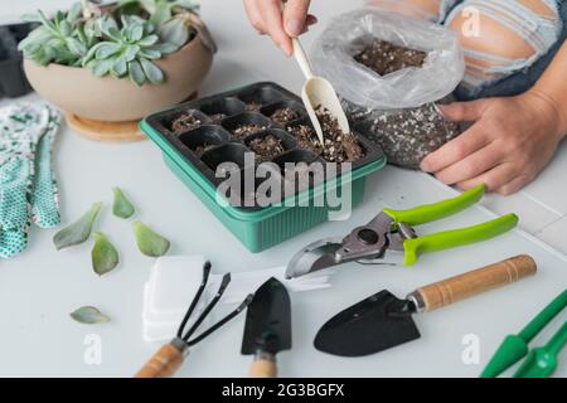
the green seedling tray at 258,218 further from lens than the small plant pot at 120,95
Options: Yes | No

No

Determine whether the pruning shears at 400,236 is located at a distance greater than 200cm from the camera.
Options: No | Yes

No

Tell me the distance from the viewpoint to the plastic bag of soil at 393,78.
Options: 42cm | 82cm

82cm

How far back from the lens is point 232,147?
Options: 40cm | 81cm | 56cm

81cm

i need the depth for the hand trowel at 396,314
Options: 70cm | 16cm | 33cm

70cm

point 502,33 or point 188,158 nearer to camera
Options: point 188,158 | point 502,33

point 188,158

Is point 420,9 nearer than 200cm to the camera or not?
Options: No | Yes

Yes

